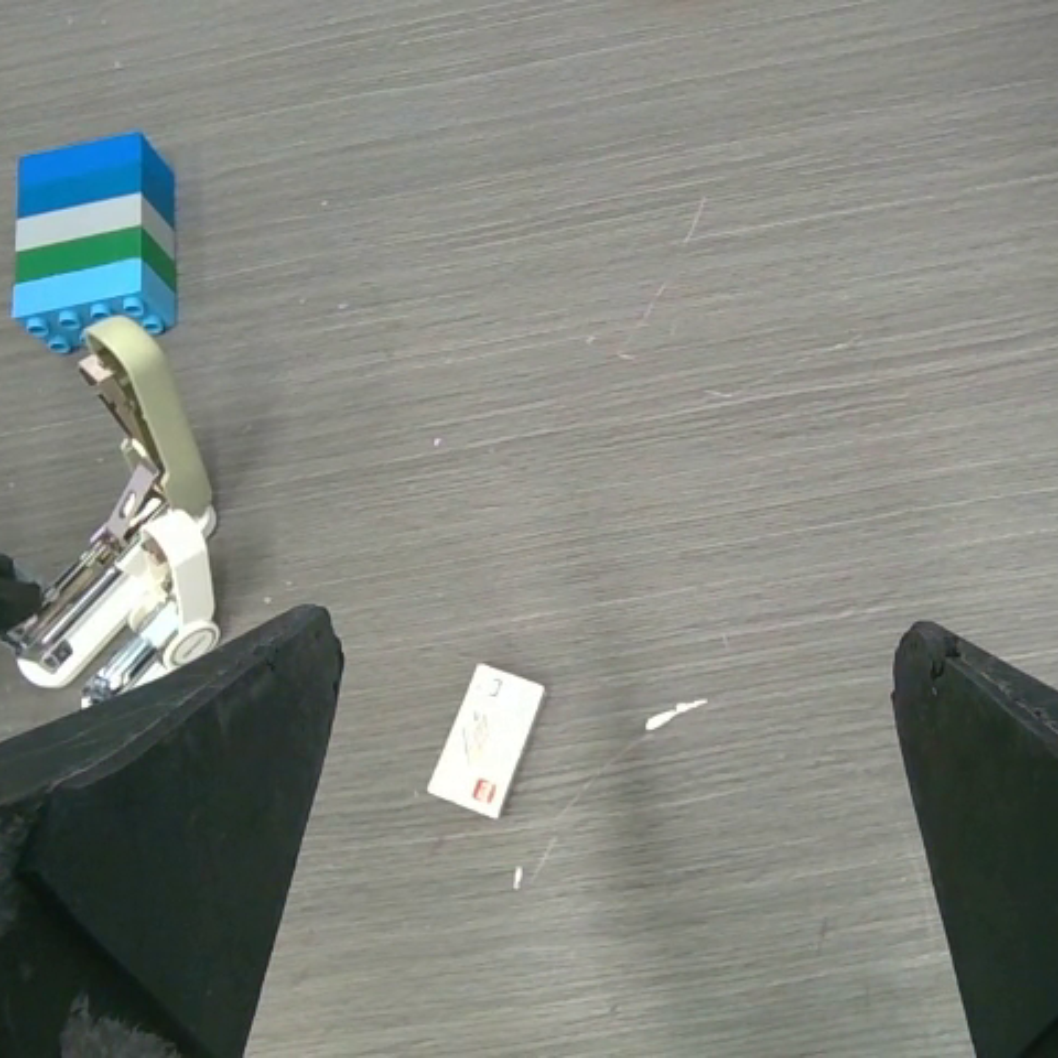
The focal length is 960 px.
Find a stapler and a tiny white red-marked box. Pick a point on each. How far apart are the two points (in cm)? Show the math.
Stapler: at (133, 589), depth ≈ 41.3 cm
Tiny white red-marked box: at (477, 765), depth ≈ 37.6 cm
Gap across the image ≈ 17.0 cm
Depth gap = 41.3 - 37.6 = 3.7 cm
Total distance = sqrt(gap across the image^2 + depth gap^2) = sqrt(17.0^2 + 3.7^2) = 17.4 cm
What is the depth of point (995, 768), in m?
0.107
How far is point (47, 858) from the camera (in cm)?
7.6
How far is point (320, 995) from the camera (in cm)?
37.0
